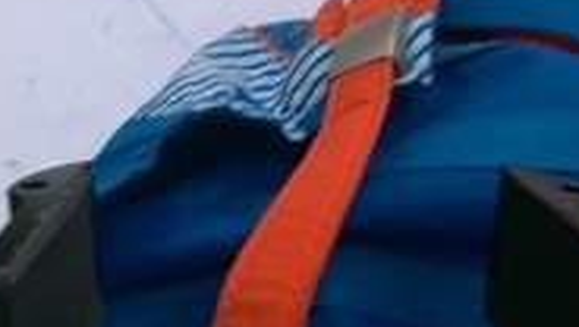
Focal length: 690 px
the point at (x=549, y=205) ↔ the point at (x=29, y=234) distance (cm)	6.4
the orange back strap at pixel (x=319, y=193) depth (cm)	11.9
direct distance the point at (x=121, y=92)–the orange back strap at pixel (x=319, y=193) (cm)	9.2
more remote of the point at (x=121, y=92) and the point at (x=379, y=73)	point at (x=121, y=92)
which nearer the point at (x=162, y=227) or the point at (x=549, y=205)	point at (x=549, y=205)
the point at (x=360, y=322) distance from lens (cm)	12.4
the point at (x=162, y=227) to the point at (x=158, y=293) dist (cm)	1.5
